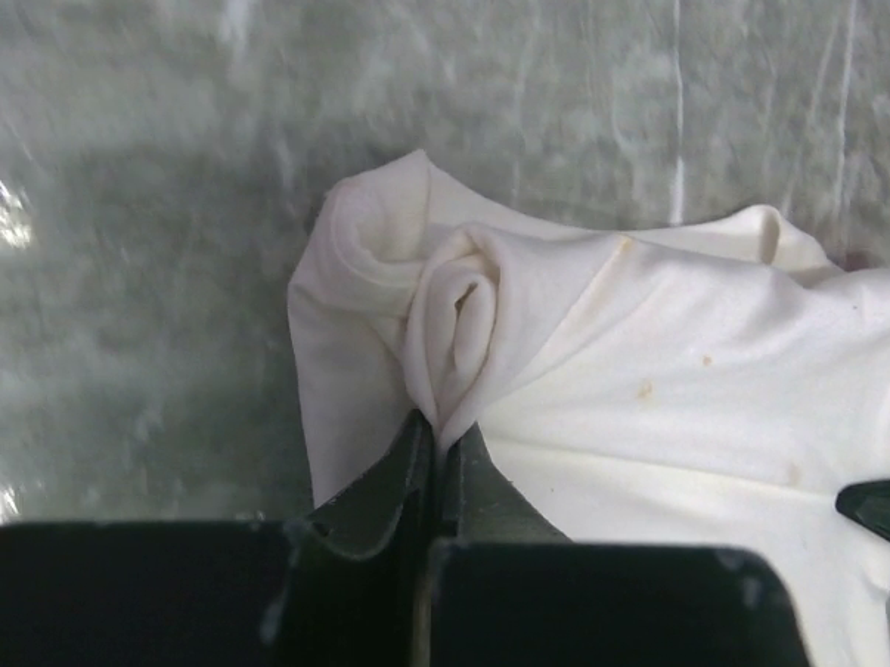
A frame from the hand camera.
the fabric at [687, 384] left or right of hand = right
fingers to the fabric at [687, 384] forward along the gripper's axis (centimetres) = 4
